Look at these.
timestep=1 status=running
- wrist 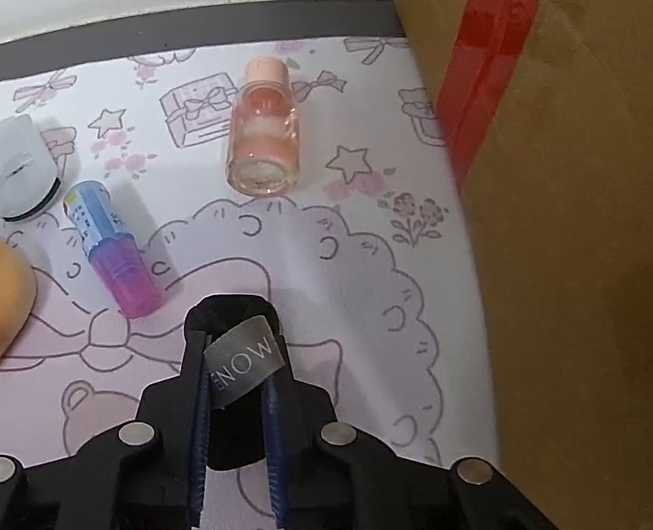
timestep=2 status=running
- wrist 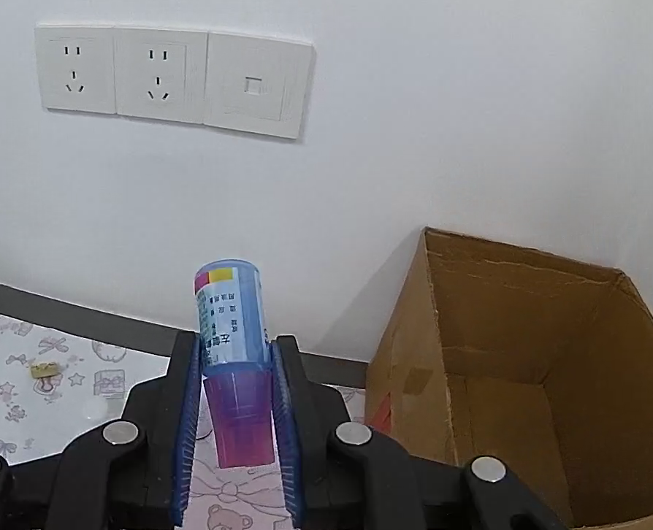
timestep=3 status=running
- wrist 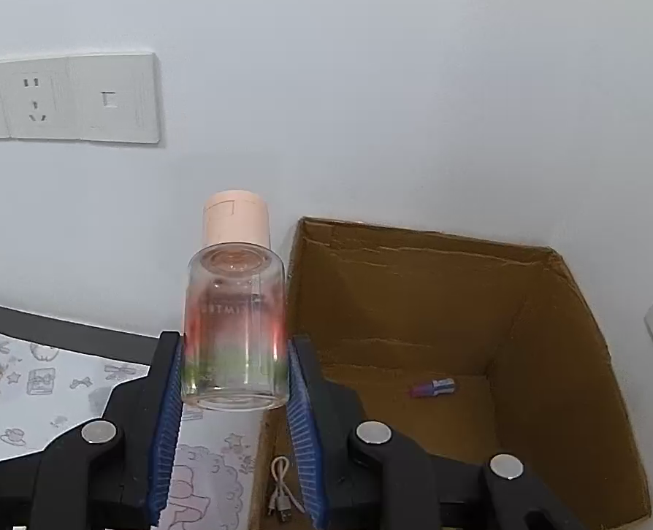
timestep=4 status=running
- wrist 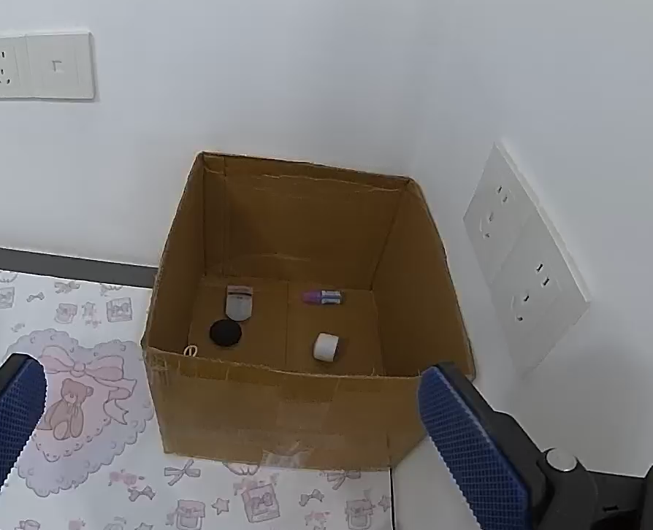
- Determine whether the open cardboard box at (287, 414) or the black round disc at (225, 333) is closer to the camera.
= open cardboard box
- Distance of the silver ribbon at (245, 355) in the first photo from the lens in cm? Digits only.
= 10.1
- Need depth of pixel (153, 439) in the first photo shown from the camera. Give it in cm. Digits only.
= 7.1
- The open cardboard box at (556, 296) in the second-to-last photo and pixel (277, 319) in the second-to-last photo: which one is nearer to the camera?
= pixel (277, 319) in the second-to-last photo
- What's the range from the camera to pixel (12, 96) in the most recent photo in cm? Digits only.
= 43.3
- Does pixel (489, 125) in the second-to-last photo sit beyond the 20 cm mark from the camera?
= Yes.
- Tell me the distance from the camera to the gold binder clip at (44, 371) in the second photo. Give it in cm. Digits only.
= 44.7
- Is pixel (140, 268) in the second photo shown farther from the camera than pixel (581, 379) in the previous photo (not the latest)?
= Yes.
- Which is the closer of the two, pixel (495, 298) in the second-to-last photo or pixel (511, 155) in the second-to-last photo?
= pixel (511, 155) in the second-to-last photo
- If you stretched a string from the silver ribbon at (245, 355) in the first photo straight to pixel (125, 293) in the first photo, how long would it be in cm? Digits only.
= 6.4
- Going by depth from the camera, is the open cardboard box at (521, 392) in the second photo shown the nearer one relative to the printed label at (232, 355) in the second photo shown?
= No.
